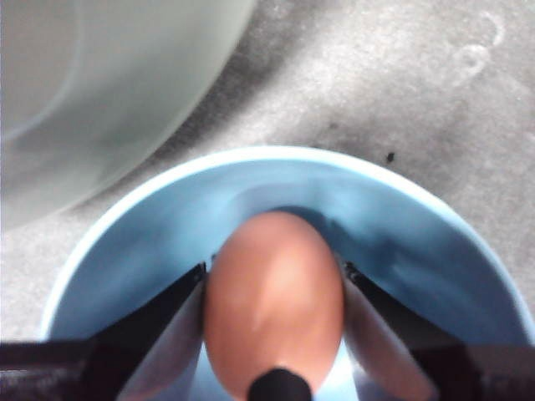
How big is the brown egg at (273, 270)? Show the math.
True size ≈ 4.4 cm
Edges: (273, 212), (273, 367)
Size in the image = 367 - 212 = 155 px
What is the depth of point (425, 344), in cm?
8.1
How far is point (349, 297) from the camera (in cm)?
11.3
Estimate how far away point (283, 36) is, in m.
0.14
